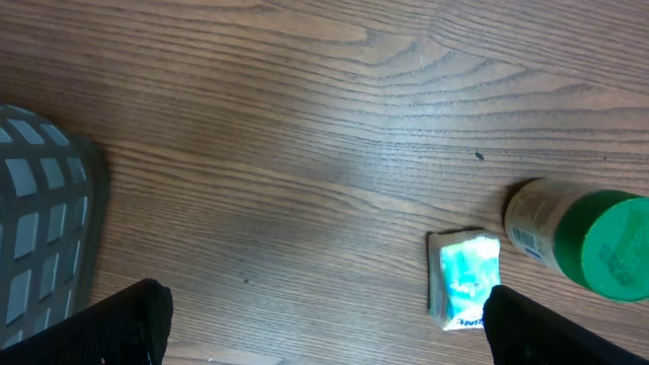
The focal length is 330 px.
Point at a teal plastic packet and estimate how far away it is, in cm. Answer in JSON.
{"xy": [462, 252], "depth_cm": 25.0}
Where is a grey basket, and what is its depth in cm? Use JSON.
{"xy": [53, 166], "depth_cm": 18.4}
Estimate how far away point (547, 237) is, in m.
0.219
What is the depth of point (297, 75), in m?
0.254
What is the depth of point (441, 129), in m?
0.264
